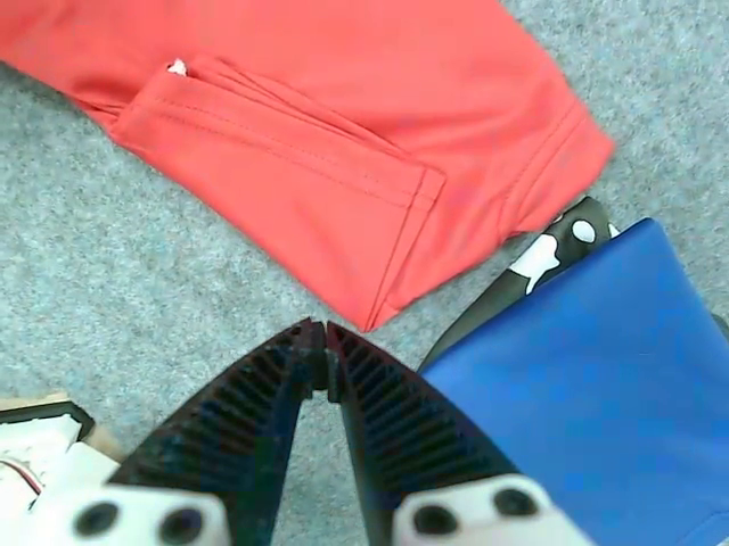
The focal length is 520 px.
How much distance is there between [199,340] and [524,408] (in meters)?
0.155

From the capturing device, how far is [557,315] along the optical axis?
22.2cm

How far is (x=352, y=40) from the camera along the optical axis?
208mm

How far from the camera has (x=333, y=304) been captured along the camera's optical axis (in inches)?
9.42

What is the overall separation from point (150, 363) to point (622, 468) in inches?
9.28

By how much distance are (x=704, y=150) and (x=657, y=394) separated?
0.374 feet

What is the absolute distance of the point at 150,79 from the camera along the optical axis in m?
0.205

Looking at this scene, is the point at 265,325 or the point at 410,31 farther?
the point at 265,325

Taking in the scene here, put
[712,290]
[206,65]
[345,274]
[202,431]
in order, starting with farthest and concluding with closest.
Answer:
[712,290] → [345,274] → [206,65] → [202,431]

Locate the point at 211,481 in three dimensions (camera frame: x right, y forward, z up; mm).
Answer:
(-23, 82, -34)

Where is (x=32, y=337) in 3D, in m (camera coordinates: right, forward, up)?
(-0.153, 0.244, -0.033)

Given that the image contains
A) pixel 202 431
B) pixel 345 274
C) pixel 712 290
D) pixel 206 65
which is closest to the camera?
pixel 202 431

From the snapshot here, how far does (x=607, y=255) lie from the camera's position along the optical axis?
216 mm

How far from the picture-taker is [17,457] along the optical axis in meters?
0.239

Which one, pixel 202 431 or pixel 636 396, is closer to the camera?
pixel 202 431

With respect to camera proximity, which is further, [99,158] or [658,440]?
[658,440]

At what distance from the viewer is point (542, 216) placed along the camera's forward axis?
0.230 m

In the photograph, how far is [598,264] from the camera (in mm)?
217

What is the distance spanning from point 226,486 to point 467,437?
0.137 ft

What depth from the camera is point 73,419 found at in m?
0.257

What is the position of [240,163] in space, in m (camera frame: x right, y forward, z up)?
(-0.049, 0.216, 0.043)

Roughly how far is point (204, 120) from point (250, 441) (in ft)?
0.509
